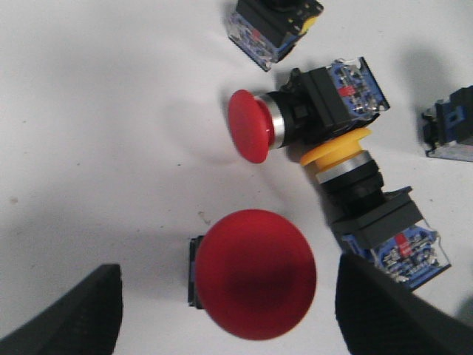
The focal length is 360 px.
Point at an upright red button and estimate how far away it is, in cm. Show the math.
Position in the image: (256, 284)
Opposite edges: (210, 229), (301, 320)
Apparent span = sqrt((301 - 210)**2 + (320 - 229)**2) = 129 px
Actual span ~ 3.9 cm
Depth = focal length * actual span / apparent span = 360 * 3.9 / 129 = 10.9 cm
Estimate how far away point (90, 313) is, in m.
0.08
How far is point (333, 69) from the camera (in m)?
0.18
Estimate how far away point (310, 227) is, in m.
0.19
